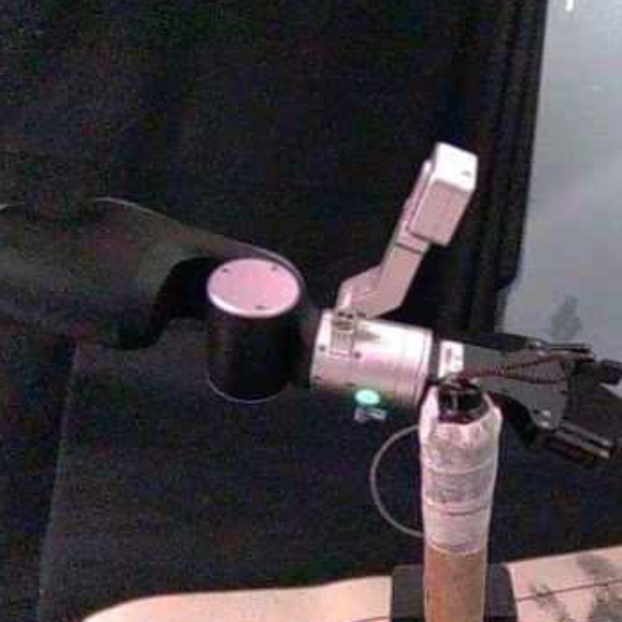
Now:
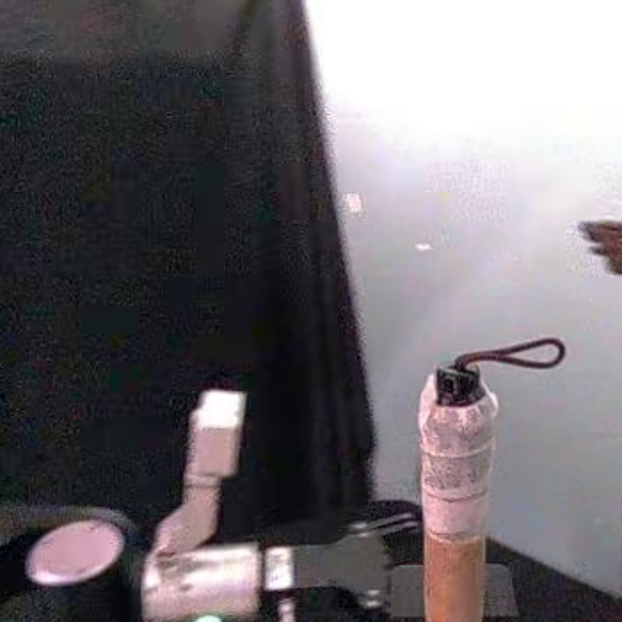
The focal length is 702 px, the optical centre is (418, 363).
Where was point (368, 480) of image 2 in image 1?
[498, 315]
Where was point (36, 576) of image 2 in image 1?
[216, 301]
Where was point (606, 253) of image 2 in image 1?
out of view
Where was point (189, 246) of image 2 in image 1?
[381, 9]
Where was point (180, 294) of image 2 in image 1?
[360, 62]
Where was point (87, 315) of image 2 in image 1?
[265, 61]
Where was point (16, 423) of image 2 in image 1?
[176, 159]
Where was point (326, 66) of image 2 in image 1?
out of view
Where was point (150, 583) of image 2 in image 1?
[323, 341]
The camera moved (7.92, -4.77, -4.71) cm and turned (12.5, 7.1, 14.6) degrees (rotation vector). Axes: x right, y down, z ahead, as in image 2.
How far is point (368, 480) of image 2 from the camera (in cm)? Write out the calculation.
In image 1: (498, 315)
Lens distortion: small
Corrected for the turn = (498, 315) rotated by (-12.5, -7.1, -14.6) degrees = (416, 460)
Shift in x = 416 - 368 = 48 px
Pixels from centre = 416 - 418 = -2 px
Depth = (focal length · move right - pixels from centre · move ahead) / shift = (702 · 7.92 - (-2) · (-4.71)) / 48 = (5559.84 - 9.42) / 48 = 5550.42 / 48 = 115.6 cm
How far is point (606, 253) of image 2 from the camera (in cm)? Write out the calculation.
In image 1: out of view, so can't triangulate
Estimated depth ≈ 49.7 cm
